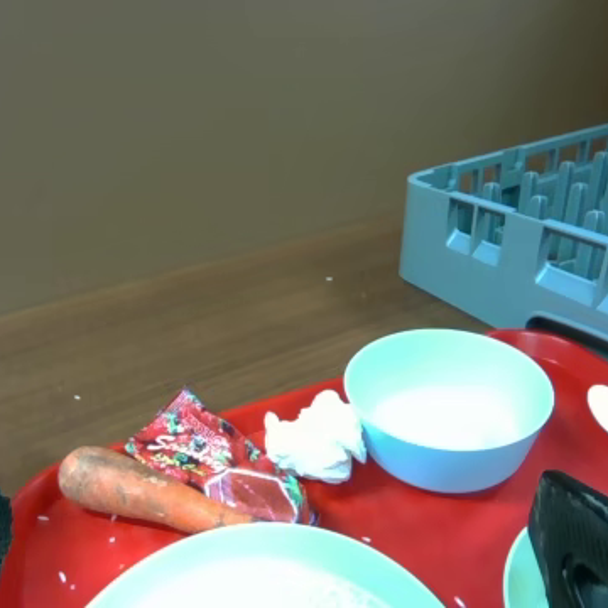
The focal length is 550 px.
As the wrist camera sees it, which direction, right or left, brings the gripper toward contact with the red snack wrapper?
left

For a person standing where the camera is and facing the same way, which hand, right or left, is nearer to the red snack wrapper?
left

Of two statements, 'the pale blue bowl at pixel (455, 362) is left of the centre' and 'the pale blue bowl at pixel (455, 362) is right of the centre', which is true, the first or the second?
the second

